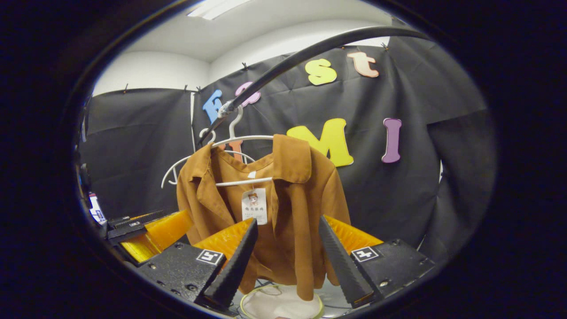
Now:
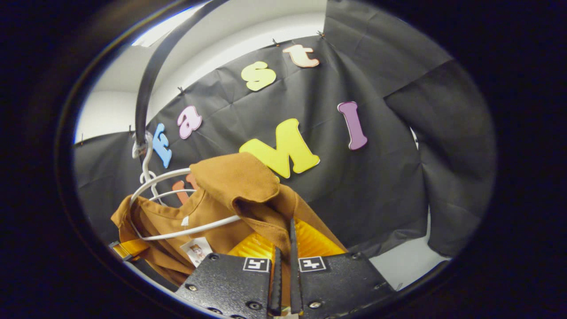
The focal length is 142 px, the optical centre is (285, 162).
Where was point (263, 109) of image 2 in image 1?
[319, 103]
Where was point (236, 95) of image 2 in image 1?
[297, 83]
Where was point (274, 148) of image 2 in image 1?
[318, 139]
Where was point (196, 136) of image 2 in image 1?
[251, 109]
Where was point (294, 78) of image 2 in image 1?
[353, 83]
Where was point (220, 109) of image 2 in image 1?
[279, 92]
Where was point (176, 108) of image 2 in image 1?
[237, 80]
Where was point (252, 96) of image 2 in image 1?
[311, 89]
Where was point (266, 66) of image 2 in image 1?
[330, 65]
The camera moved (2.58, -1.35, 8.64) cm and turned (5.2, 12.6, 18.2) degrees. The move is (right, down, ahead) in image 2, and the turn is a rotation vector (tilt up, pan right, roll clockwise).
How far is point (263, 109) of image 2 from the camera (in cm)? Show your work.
Same point in image 1: (319, 103)
Lens distortion: too large to triangulate
Depth by eye: about 70.0 cm
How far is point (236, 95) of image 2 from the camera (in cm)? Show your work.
Same point in image 1: (297, 83)
Lens distortion: too large to triangulate
Depth by eye: about 70.6 cm
